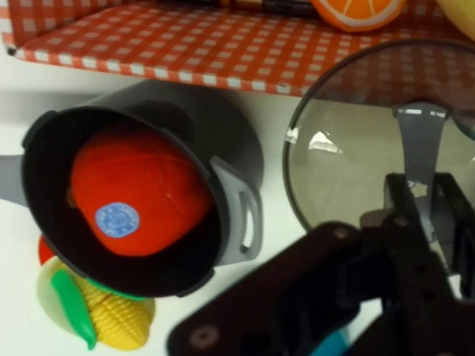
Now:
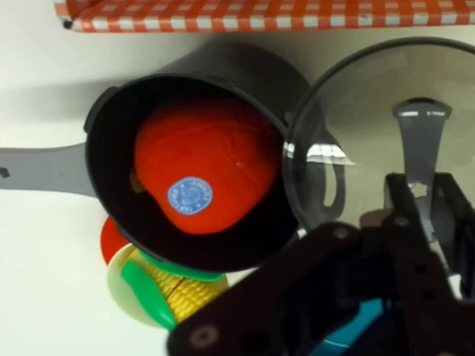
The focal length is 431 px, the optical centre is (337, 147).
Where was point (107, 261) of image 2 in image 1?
[41, 265]
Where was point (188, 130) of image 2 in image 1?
[122, 157]
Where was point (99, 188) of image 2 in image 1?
[30, 199]
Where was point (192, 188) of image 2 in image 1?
[120, 213]
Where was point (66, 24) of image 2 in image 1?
[10, 51]
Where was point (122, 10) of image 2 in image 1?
[66, 45]
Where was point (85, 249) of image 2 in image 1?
[23, 248]
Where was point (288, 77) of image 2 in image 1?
[235, 115]
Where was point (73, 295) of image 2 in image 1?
[6, 292]
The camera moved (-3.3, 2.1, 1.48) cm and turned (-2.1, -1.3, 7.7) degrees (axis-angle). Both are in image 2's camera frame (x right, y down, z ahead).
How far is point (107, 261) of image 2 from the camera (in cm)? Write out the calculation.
In image 1: (41, 265)
Lens distortion: small
Corrected for the turn = (41, 265) rotated by (2.1, 1.3, -7.7) degrees = (75, 283)
Disparity in x = 75 - 107 = -32 px
Pixels from centre = 75 - 337 = -262 px
Depth = (focal length * move right - pixels from centre * move ahead) / disparity = (431 * (-3.3) - (-262) * 1.48) / (-32) = (-1422.3 - (-387.76)) / (-32) = -1034.54 / (-32) = 32.3 cm
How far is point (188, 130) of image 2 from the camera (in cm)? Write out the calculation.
In image 1: (122, 157)
Lens distortion: small
Corrected for the turn = (122, 157) rotated by (2.1, 1.3, -7.7) degrees = (137, 169)
Disparity in x = 137 - 188 = -51 px
Pixels from centre = 137 - 337 = -200 px
Depth = (focal length * move right - pixels from centre * move ahead) / disparity = (431 * (-3.3) - (-200) * 1.48) / (-51) = (-1422.3 - (-296)) / (-51) = -1126.3 / (-51) = 22.1 cm
